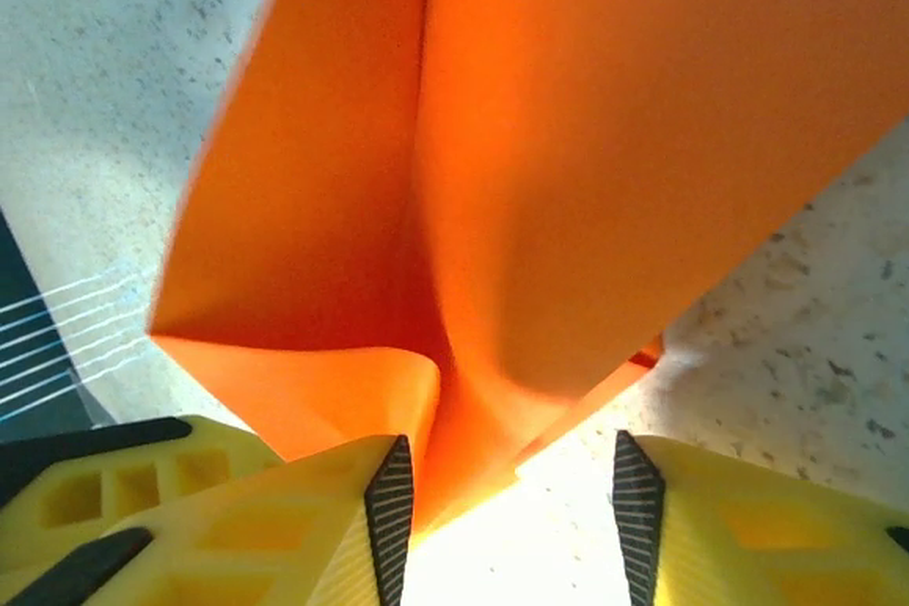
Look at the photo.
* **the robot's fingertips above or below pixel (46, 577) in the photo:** above
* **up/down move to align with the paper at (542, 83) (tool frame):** 0.05 m up
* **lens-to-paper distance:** 0.08 m
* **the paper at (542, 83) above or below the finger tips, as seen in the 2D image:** above
